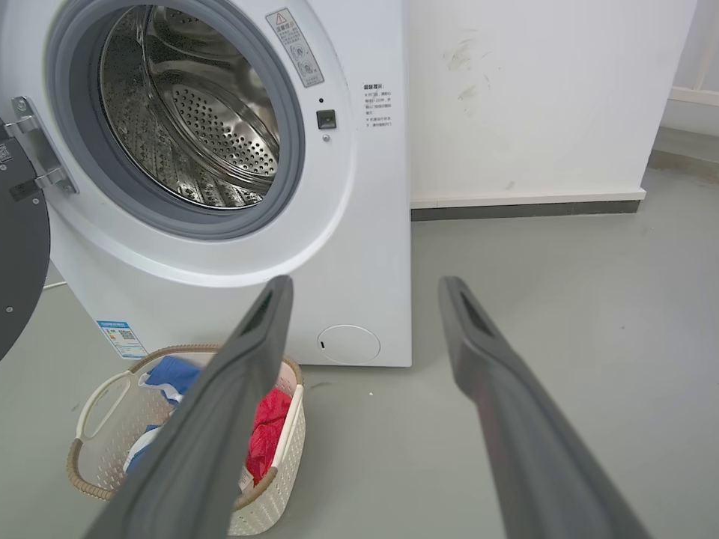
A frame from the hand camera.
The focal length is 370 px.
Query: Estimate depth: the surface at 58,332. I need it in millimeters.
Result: 920 mm.
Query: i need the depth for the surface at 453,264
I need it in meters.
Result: 0.97 m.
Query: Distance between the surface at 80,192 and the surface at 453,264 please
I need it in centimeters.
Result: 80 cm.
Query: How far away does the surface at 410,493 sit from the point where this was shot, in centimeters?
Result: 55 cm.
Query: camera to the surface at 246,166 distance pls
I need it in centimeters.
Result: 89 cm.
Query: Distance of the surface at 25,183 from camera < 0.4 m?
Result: Nope.
